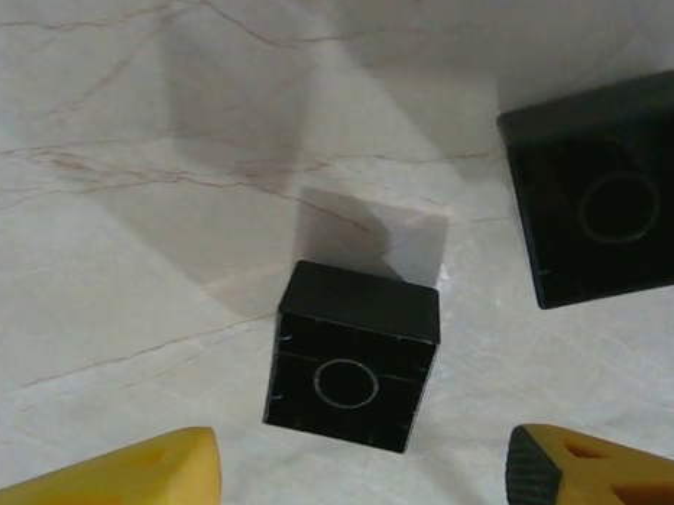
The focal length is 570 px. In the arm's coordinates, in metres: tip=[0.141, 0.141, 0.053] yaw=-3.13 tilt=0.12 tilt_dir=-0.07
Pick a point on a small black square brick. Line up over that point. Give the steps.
Small black square brick: pixel (356, 340)
Going straight down, the gripper lands at: (377, 367)
Error right in the image ≈ -0.004 m
Error up in the image ≈ 0.006 m
Image right, in the arm's axes = (cos(yaw), sin(yaw)) = (cos(-3.13), sin(-3.13)) = (-1.000, -0.012)
Image up, in the arm's axes = (-sin(yaw), cos(yaw)) = (0.012, -1.000)
Move = error right · image right + error up · image up = -0.004 · (-1.000, -0.012) + 0.006 · (0.012, -1.000) = (0.004, -0.006) m
Goal = tip + move = (0.141, 0.141) + (0.004, -0.006) = (0.145, 0.135) m
Distance to move = √(0.004² + (-0.006)²) = 0.007 m
Lined up before moving (within 0.02 m)? 0.007 < 0.02, so yes
